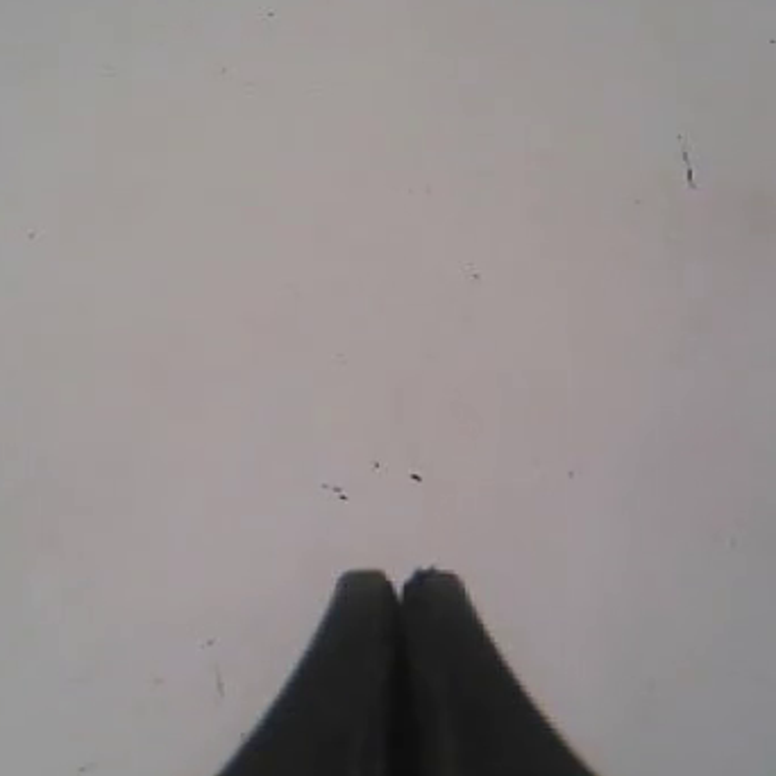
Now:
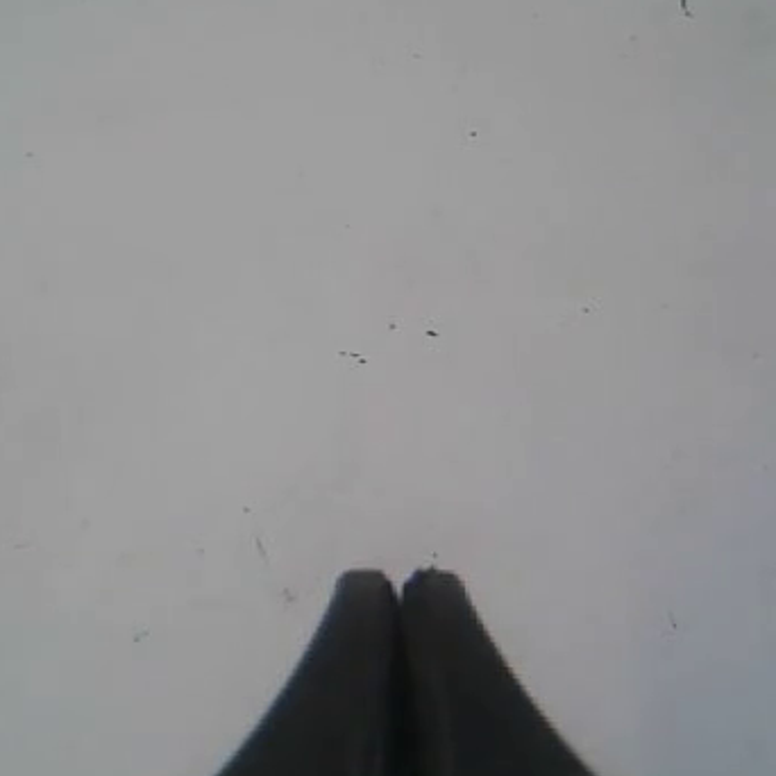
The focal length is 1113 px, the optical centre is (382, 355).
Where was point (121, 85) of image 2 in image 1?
[133, 176]
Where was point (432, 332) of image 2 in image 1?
[416, 476]
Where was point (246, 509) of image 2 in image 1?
[208, 642]
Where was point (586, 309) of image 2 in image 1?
[570, 474]
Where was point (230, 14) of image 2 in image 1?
[249, 121]
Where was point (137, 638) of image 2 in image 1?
[80, 771]
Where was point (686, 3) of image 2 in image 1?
[692, 175]
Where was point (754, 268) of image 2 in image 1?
[738, 454]
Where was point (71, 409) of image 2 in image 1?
[42, 510]
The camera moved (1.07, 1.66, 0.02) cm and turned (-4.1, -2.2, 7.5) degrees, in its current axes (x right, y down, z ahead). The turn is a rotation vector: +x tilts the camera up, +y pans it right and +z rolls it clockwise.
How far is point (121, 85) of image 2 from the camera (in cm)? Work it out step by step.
Same point in image 1: (133, 176)
Lens distortion: small
With the camera's turn undone = (133, 176) rotated by (4.1, 2.2, -7.5) degrees = (148, 127)
Parallax in y = 127 - 85 = 42 px
Pixels from centre = 127 - 355 = -228 px
Depth = (focal length × move down - pixels from centre × move ahead) / parallax = (1113 × 1.66 - (-228) × 0.02) / 42 = (1847.58 - (-4.56)) / 42 = 1852.14 / 42 = 44.1 cm
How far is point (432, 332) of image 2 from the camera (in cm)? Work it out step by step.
Same point in image 1: (416, 476)
Lens distortion: small
With the camera's turn undone = (416, 476) rotated by (4.1, 2.2, -7.5) degrees = (469, 388)
Parallax in y = 388 - 332 = 56 px
Pixels from centre = 388 - 355 = 33 px
Depth = (focal length × move down - pixels from centre × move ahead) / parallax = (1113 × 1.66 - 33 × 0.02) / 56 = (1847.58 - 0.66) / 56 = 1846.92 / 56 = 33.0 cm
